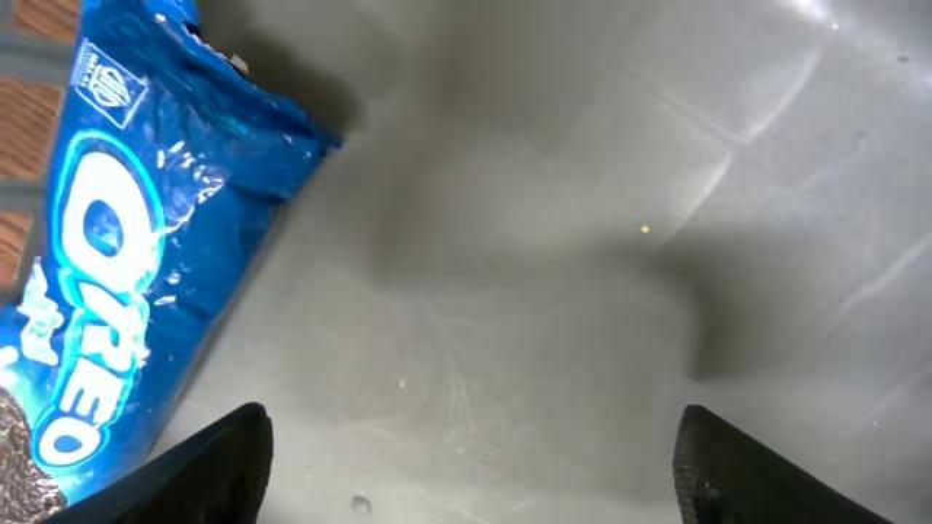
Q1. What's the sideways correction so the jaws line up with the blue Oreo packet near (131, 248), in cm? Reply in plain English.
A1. The left/right displacement of the blue Oreo packet near (131, 248) relative to the tool tip is 7.6 centimeters to the left.

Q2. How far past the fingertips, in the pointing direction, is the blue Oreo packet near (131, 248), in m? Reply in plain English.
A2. The blue Oreo packet near (131, 248) lies ahead of the gripper tips, along the gripper axis, by 0.026 meters.

